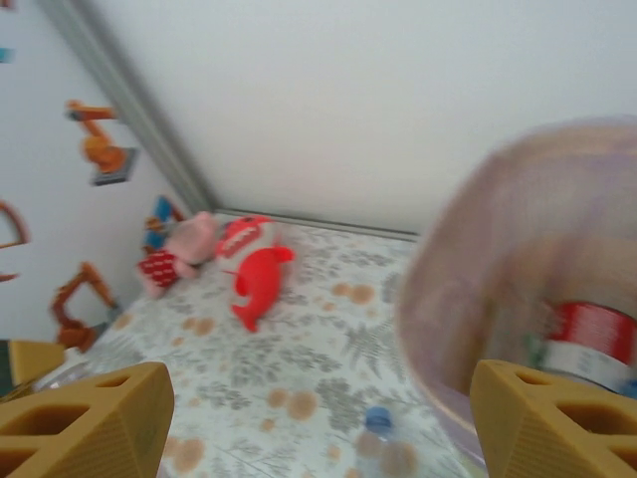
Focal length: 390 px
**Question:** How far is the surface at (x=611, y=384) from where the picture was taken? Give it in mm. Answer in a sentence.
**Answer:** Seen from the camera, the surface at (x=611, y=384) lies at a depth of 285 millimetres.

**Question:** How far is the surface at (x=438, y=16) from where the picture was taken? Give it in mm. Answer in a sentence.
**Answer:** Seen from the camera, the surface at (x=438, y=16) lies at a depth of 449 millimetres.

**Question:** How far is the surface at (x=379, y=313) from where the picture was taken? Give it in mm. Answer in a sentence.
**Answer:** Seen from the camera, the surface at (x=379, y=313) lies at a depth of 600 millimetres.

**Question:** How far is the surface at (x=203, y=244) from where the picture was taken? Give it in mm. Answer in a sentence.
**Answer:** Seen from the camera, the surface at (x=203, y=244) lies at a depth of 804 millimetres.

**Question:** How far is the surface at (x=358, y=335) from where the picture was taken? Give it in mm. Answer in a sentence.
**Answer:** Seen from the camera, the surface at (x=358, y=335) lies at a depth of 585 millimetres.

**Question:** How far is the surface at (x=530, y=419) from where the picture was taken? Give it in mm. Answer in a sentence.
**Answer:** Seen from the camera, the surface at (x=530, y=419) lies at a depth of 70 millimetres.

